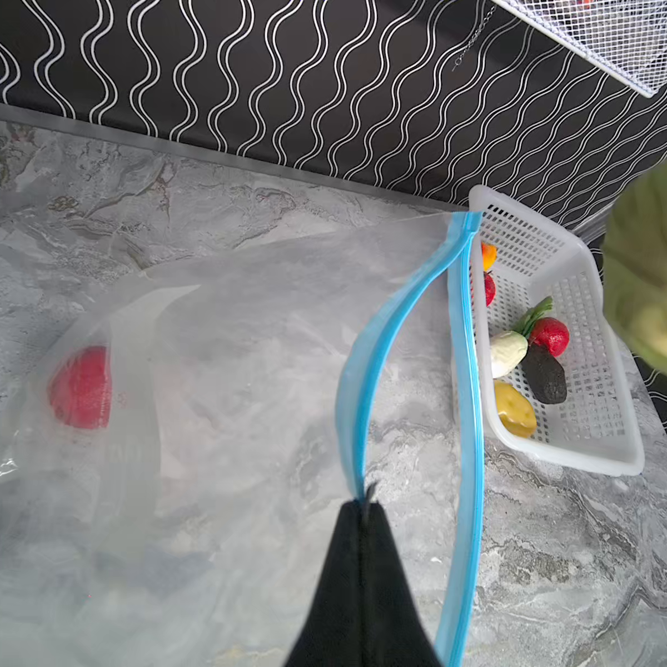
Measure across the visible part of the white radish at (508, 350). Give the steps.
True span ≈ 5.8 cm
Opposite edges: (508, 331), (508, 373)
Span in the image = 373 − 331 = 42 px
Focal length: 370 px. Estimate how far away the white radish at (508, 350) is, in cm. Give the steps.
Distance from the camera = focal length × true span / span in the image = 370 × 5.8 / 42 = 51.1 cm
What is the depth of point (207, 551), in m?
0.314
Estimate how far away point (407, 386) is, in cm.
47.6
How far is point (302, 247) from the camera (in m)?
0.481
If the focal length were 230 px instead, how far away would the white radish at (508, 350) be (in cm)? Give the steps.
Distance from the camera = focal length × true span / span in the image = 230 × 5.8 / 42 = 31.8 cm
